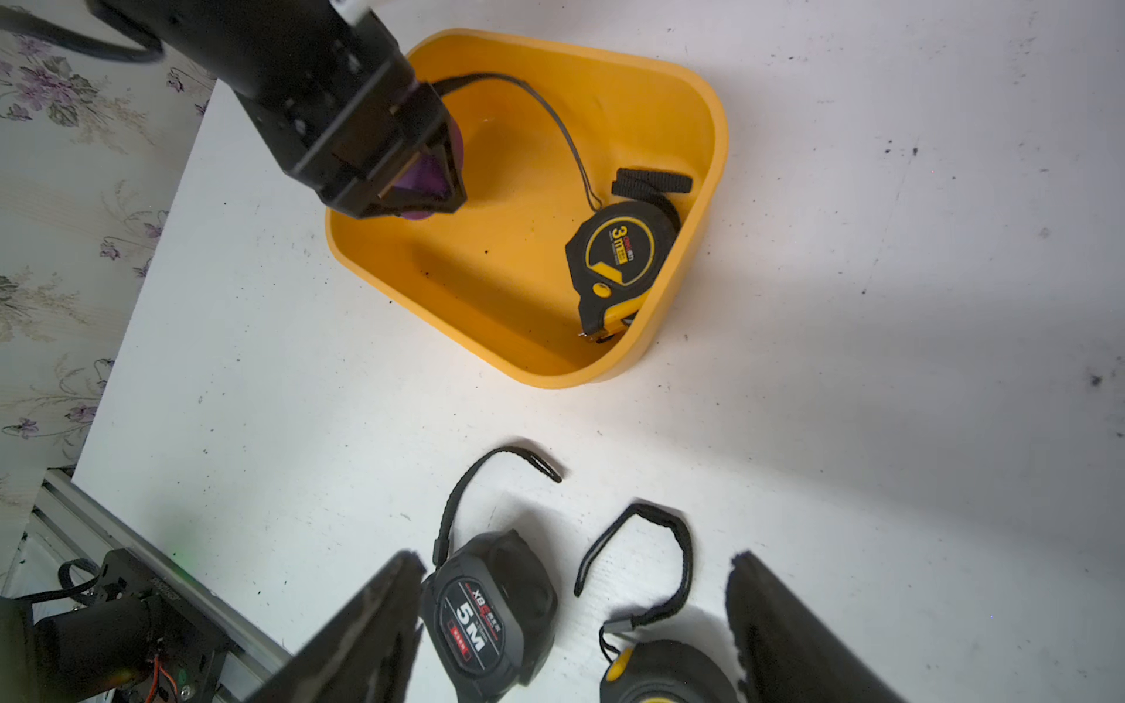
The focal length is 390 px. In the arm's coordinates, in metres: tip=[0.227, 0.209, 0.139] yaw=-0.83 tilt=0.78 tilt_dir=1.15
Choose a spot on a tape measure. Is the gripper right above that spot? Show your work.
Tape measure: at (619, 247)
Going straight down, the gripper lands at: (657, 507)
Gap right in the picture ~ -0.009 m
Gap up in the picture ~ 0.128 m
Picture right, in the arm's axes = (cos(yaw), sin(yaw)) = (cos(-0.83), sin(-0.83)) = (0.675, -0.738)
Picture up, in the arm's axes = (-sin(yaw), cos(yaw)) = (0.738, 0.675)
Move = gap right * picture right + gap up * picture up = -0.009 * (0.675, -0.738) + 0.128 * (0.738, 0.675) = (0.088, 0.093) m
Goal = tip + move = (0.227, 0.209) + (0.088, 0.093) = (0.315, 0.302) m
Length of the move = sqrt(0.088**2 + 0.093**2) = 0.128 m
Lined up (within 0.02 m)? 0.128 >= 0.02, so no
